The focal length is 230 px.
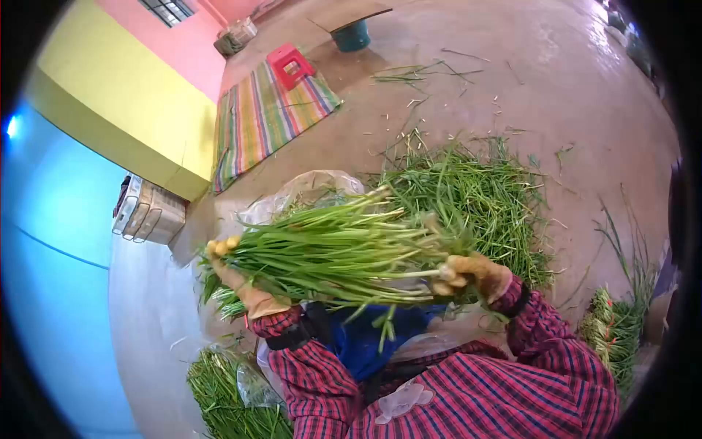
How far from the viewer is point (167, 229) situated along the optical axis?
137.2cm

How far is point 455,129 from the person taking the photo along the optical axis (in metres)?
0.891

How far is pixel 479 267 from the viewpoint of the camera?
26.7cm

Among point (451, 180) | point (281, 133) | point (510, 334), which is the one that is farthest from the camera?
point (281, 133)

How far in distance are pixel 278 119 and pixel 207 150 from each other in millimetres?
669

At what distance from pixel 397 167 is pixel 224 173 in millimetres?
1129

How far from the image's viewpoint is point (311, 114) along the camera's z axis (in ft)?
4.040

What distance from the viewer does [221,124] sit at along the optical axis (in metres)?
1.685

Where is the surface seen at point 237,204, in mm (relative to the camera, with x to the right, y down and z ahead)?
(-642, -58, 1254)

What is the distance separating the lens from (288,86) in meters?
1.448

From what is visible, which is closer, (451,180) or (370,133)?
(451,180)

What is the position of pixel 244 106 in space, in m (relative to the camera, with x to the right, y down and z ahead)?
(-0.848, -0.920, 1.630)

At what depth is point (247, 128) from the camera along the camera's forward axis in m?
1.491

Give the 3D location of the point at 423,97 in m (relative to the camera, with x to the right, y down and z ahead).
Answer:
(0.424, -0.623, 1.027)

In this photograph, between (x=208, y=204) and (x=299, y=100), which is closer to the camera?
(x=299, y=100)

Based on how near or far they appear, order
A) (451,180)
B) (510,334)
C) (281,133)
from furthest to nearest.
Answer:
(281,133) > (451,180) > (510,334)

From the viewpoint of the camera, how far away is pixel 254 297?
0.927 feet

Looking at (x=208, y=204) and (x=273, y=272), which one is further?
(x=208, y=204)

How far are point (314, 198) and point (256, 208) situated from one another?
28.9 centimetres

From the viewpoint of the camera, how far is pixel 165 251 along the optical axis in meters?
1.446

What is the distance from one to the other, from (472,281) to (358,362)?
255 mm

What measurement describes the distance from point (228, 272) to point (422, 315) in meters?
0.356

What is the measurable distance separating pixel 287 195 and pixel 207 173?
0.858 meters
